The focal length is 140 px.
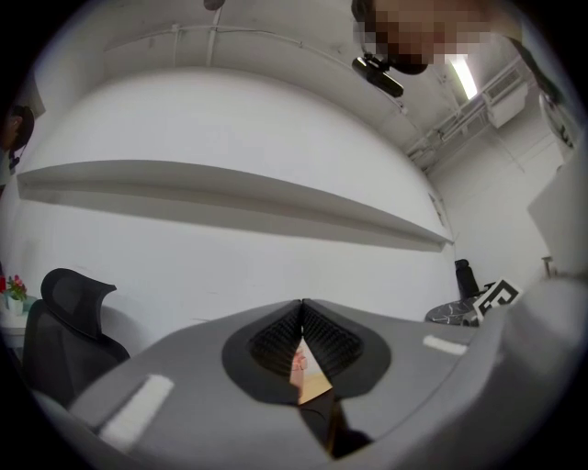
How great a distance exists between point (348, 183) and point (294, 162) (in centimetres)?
30.2

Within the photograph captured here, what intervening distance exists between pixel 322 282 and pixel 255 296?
29.9 centimetres

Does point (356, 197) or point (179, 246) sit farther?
point (356, 197)

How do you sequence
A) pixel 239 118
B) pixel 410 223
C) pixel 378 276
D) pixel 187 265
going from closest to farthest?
pixel 187 265, pixel 239 118, pixel 378 276, pixel 410 223

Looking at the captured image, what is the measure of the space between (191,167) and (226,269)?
1.276ft

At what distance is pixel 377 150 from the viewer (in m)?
1.135

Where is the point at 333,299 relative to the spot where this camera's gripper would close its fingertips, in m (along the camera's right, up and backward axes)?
(0.167, -0.253, -0.483)

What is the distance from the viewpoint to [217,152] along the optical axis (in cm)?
43.0

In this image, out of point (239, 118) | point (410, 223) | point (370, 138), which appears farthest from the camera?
point (370, 138)

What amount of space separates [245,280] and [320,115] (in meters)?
1.290

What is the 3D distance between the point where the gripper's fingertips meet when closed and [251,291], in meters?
0.436

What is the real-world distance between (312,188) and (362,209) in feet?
1.099

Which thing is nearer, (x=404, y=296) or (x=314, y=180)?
(x=314, y=180)

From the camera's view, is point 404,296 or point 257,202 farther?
point 404,296

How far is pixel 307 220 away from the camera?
2.259ft

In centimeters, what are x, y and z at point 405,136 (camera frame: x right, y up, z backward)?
(171.8, 153.2, -156.0)

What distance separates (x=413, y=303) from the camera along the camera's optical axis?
843 millimetres

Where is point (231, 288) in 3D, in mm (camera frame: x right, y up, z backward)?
(-230, -199, -453)

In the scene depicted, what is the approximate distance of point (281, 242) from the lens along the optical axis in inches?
23.38

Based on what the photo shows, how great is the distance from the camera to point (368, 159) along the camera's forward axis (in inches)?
36.57

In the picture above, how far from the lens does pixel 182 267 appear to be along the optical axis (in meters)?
0.405

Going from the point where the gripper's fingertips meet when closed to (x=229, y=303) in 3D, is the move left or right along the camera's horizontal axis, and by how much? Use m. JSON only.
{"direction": "left", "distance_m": 0.243}

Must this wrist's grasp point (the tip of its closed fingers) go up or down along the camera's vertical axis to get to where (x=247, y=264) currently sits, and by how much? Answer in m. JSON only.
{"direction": "down", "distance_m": 0.066}

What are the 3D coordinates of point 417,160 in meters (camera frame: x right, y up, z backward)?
(2.280, 1.383, -1.917)

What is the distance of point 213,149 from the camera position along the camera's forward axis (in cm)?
43.0

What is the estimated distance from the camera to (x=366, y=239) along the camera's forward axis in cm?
82.4

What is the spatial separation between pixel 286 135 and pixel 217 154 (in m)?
0.376
